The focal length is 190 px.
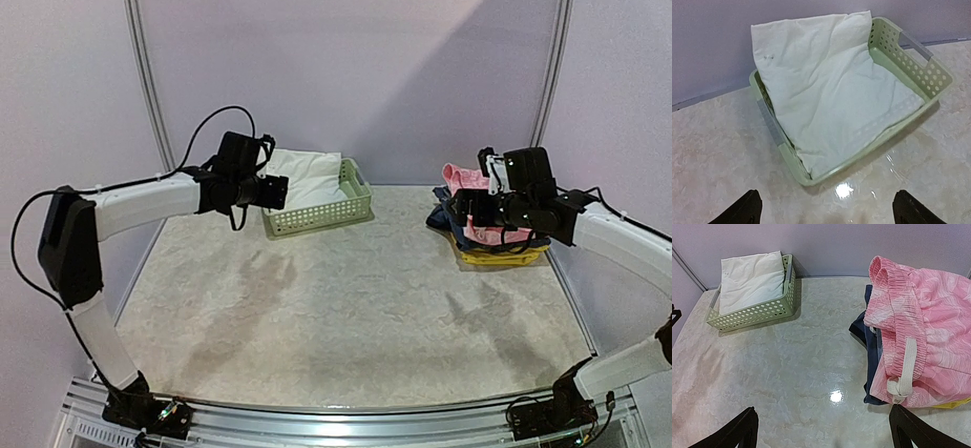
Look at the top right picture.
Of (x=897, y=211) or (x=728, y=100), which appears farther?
(x=728, y=100)

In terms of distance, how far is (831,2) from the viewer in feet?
0.969

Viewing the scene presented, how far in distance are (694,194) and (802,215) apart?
21.7 cm

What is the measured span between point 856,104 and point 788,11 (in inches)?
8.06

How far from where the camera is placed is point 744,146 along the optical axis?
0.320 m

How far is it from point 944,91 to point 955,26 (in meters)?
0.296

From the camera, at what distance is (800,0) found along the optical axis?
280 millimetres

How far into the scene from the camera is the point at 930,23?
14.63 inches

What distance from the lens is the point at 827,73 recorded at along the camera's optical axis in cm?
33.8

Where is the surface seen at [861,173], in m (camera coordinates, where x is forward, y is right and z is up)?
(0.280, 0.063, -0.099)

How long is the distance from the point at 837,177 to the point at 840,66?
0.663ft

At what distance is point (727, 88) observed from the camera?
396 mm

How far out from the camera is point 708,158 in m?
0.313

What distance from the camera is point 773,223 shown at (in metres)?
0.252

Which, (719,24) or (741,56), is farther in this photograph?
(741,56)

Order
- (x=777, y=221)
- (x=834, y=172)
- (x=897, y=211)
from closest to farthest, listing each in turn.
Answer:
(x=897, y=211) → (x=834, y=172) → (x=777, y=221)

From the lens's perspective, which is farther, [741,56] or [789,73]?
[741,56]

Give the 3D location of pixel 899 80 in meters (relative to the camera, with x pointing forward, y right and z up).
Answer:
(0.357, 0.161, 0.065)

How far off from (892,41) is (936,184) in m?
0.284

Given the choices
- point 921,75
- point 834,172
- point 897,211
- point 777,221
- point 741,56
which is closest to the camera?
point 897,211

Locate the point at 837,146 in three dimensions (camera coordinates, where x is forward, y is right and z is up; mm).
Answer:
(287, 25, -53)

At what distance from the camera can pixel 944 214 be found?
0.226 meters

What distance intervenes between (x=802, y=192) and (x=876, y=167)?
12.4 cm
